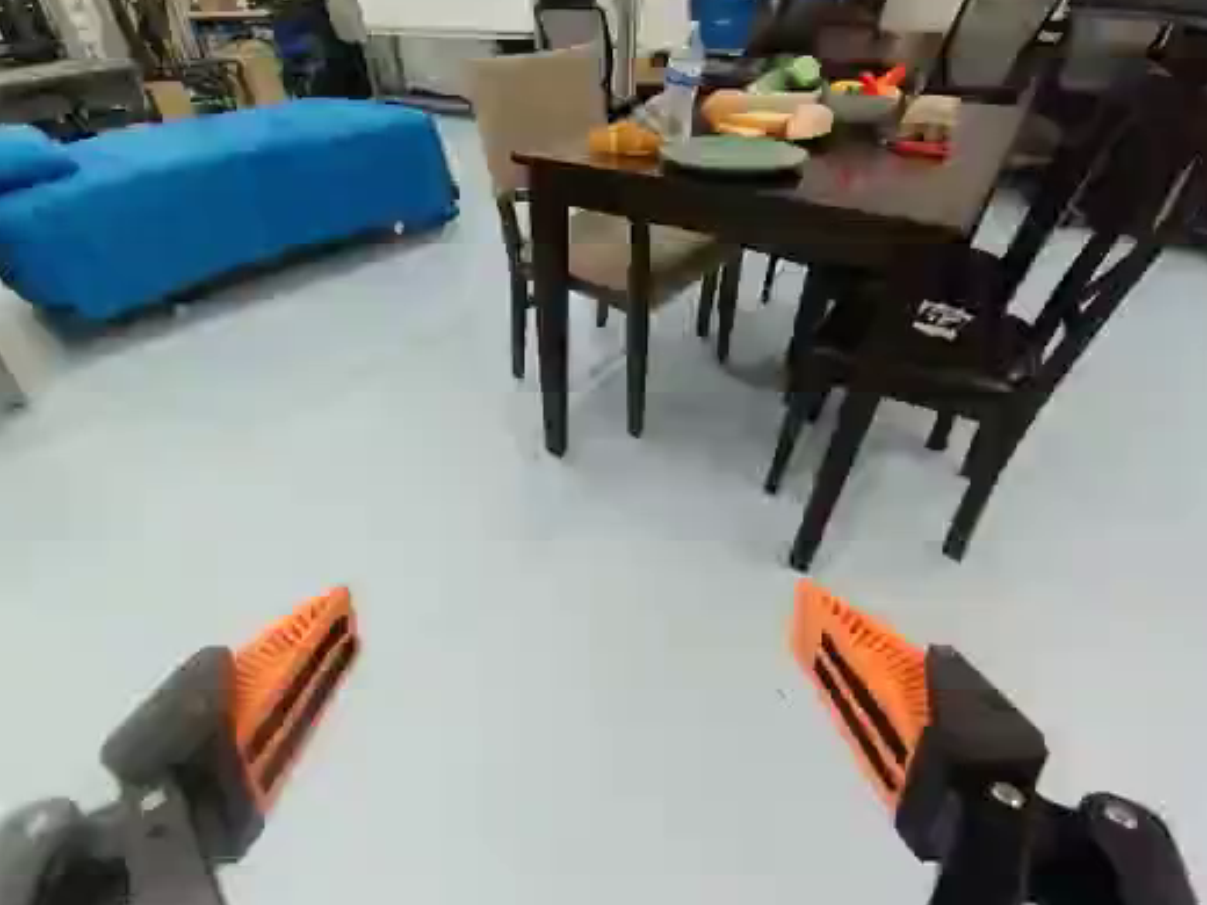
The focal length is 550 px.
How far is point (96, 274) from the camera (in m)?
1.872
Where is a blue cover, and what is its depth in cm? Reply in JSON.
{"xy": [172, 205], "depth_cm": 192.7}
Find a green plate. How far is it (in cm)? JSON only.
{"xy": [720, 154], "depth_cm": 96.7}
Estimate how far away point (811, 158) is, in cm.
98.4
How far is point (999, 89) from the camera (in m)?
2.938
